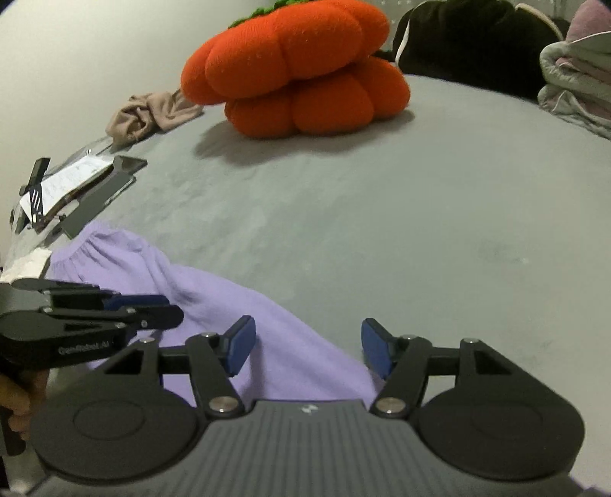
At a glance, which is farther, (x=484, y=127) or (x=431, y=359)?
(x=484, y=127)

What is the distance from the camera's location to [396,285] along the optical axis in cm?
19.8

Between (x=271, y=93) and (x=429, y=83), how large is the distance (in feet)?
1.929

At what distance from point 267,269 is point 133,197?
1.038 ft

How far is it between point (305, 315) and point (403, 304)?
2.71 inches

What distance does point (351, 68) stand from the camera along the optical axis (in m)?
0.396

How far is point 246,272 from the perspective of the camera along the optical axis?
0.233m

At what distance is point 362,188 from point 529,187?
21.5 cm

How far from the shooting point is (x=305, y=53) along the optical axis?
31.0cm

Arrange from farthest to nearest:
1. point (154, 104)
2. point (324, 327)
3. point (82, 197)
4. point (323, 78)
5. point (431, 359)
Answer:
point (154, 104) > point (82, 197) > point (323, 78) > point (324, 327) > point (431, 359)

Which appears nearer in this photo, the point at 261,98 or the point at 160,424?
the point at 160,424

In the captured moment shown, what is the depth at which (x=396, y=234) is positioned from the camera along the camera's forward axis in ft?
0.777

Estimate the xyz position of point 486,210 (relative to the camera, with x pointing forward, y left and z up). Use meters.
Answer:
(0.241, -0.180, 0.042)

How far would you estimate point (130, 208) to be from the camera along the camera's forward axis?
36.5cm

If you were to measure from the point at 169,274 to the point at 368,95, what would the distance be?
0.391 meters

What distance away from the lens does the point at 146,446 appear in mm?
37

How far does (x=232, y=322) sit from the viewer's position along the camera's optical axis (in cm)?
18.1

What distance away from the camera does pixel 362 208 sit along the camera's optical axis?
0.272 meters

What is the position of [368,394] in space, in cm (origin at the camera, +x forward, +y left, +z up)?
(12.6, -3.0, -7.0)

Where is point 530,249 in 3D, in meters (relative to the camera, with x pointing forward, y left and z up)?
(0.194, -0.199, 0.003)

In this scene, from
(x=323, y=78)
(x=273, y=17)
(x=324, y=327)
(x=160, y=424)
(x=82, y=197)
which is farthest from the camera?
(x=82, y=197)

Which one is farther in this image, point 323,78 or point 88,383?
point 323,78

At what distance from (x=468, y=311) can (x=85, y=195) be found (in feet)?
2.238
